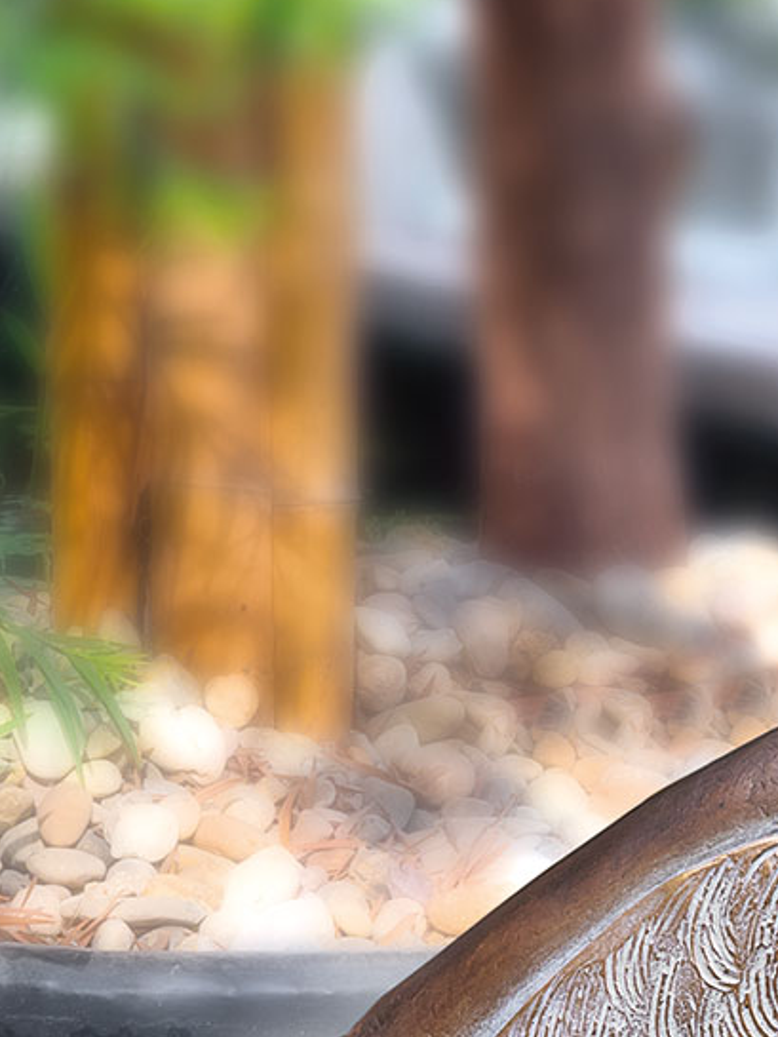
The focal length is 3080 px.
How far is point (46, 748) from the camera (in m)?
4.348
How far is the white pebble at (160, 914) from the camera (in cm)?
411.3
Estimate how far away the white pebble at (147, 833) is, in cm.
426.6
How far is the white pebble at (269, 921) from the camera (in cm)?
414.8
